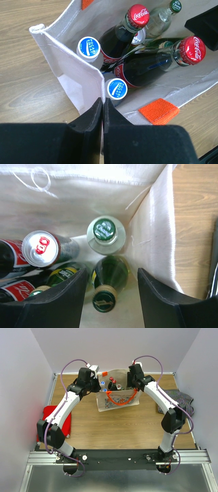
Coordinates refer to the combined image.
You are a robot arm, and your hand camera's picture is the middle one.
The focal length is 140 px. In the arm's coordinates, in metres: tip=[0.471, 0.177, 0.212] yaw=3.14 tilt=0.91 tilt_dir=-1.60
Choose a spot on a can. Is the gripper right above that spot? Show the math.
Can: at (40, 248)
Where the gripper would land: (112, 267)
Gap right in the image ≈ -0.102 m
Gap up in the image ≈ 0.030 m
Image right, in the arm's axes = (cos(yaw), sin(yaw)) = (cos(3.14), sin(3.14)) = (-1.000, 0.002)
Image up, in the arm's axes = (-sin(yaw), cos(yaw)) = (-0.002, -1.000)
Move = gap right × image right + gap up × image up = -0.102 × (-1.000, 0.002) + 0.030 × (-0.002, -1.000) = (0.102, -0.030) m
Goal = tip + move = (0.471, 0.177) + (0.102, -0.030) = (0.573, 0.147) m
Distance to move = √(0.102² + (-0.030)²) = 0.106 m
Lined up (within 0.02 m)? 0.106 ≥ 0.02, so no
